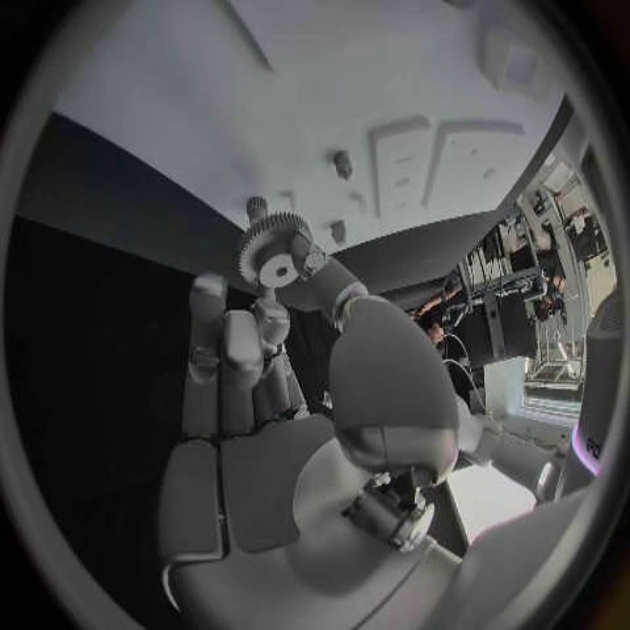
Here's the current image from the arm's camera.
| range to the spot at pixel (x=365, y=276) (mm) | 443 |
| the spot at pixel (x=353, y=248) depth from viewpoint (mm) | 298 |
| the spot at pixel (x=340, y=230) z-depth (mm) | 213 |
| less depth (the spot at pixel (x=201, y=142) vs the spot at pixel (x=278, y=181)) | spot at pixel (x=201, y=142) |
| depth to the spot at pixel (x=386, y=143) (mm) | 110 |
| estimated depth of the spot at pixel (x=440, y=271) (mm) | 489 |
